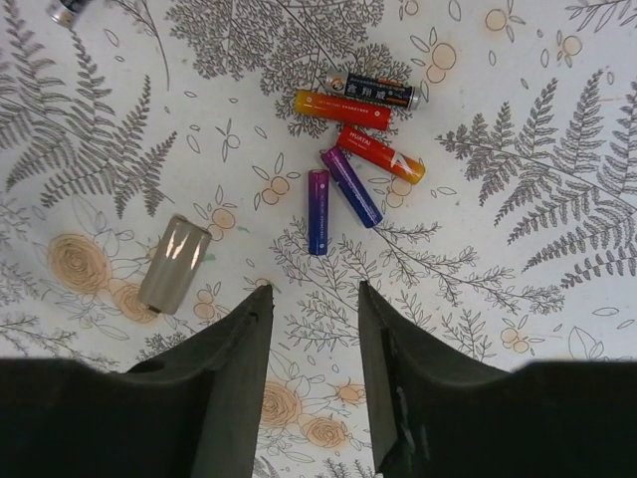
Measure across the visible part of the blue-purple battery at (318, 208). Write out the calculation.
Real size ≈ 4.3 cm
Edges: (318, 170), (318, 255)
Size in pixels = 255 − 170 = 85 px
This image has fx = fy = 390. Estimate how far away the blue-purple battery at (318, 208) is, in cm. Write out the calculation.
Distance = focal length × real size / size in pixels = 390 × 4.3 / 85 = 19.7 cm
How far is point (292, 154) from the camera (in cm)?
19.3
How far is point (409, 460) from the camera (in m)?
0.070
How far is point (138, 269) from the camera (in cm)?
22.9
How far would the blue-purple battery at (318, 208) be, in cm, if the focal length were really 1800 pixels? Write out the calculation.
Distance = focal length × real size / size in pixels = 1800 × 4.3 / 85 = 91.1 cm
